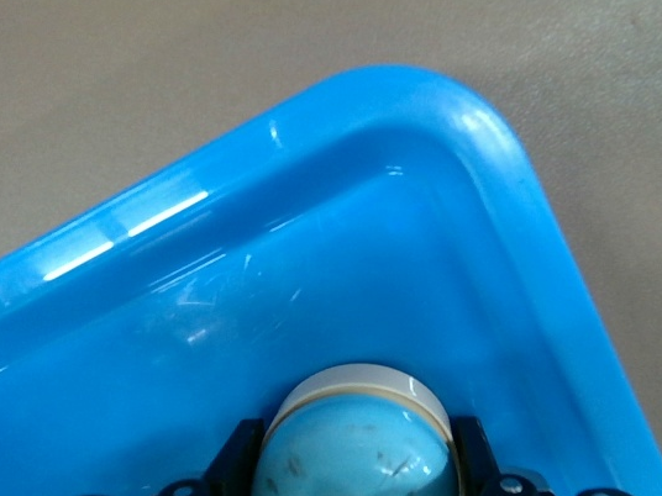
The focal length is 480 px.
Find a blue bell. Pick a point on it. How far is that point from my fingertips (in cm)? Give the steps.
Where the fingertips would meet: at (359, 437), depth ≈ 16.4 cm
Blue bell: at (356, 471), depth ≈ 11.6 cm
Forward = object depth - fingertip depth = 11.6 - 16.4 = -4.8 cm
Right of the fingertips ≈ 0.2 cm
Down from the fingertips ≈ -0.9 cm
Straight-line distance = sqrt(forward^2 + right^2 + down^2) = sqrt((-4.8)^2 + 0.2^2 + (-0.9)^2) = 4.9 cm
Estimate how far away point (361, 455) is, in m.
0.117
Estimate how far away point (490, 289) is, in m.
0.141
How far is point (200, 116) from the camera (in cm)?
14.9
